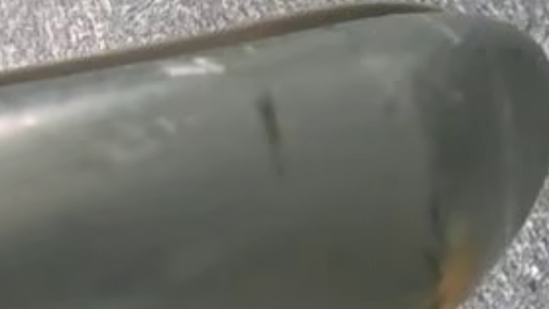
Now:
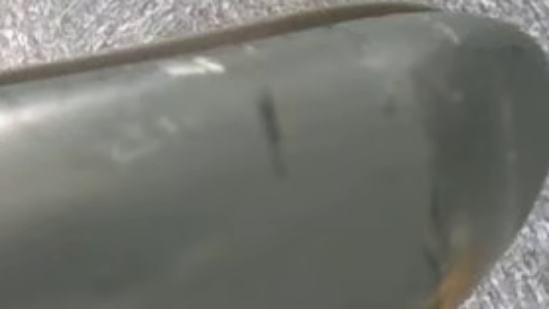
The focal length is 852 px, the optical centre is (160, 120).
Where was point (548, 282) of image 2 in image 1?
out of view
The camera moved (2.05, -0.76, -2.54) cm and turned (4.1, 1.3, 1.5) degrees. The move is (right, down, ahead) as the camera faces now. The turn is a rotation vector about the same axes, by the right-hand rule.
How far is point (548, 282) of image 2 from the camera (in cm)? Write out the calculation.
Match in image 1: out of view, so can't triangulate
Depth ≈ 61.8 cm
